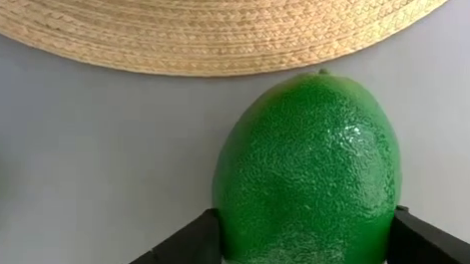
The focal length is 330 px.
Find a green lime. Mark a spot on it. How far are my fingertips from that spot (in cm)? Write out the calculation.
Where the fingertips would meet: at (311, 225), depth ≈ 10.9 cm
Green lime: at (307, 194), depth ≈ 8.8 cm
Forward = object depth - fingertip depth = 8.8 - 10.9 = -2.1 cm
Right of the fingertips ≈ -0.3 cm
Down from the fingertips ≈ -1.2 cm
Total distance = sqrt(forward^2 + right^2 + down^2) = sqrt((-2.1)^2 + (-0.3)^2 + (-1.2)^2) = 2.4 cm
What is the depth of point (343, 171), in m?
0.09
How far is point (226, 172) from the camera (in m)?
0.10
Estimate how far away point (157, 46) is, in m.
0.13
